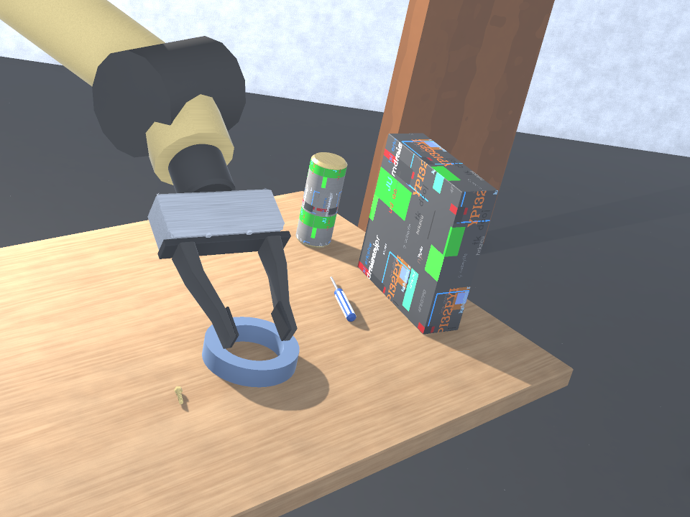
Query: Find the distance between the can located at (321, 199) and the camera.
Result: approximately 1.51 m
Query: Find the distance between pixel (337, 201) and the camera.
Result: approximately 1.53 m
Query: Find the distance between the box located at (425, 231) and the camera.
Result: approximately 1.37 m
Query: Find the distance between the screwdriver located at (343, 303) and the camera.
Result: approximately 1.40 m
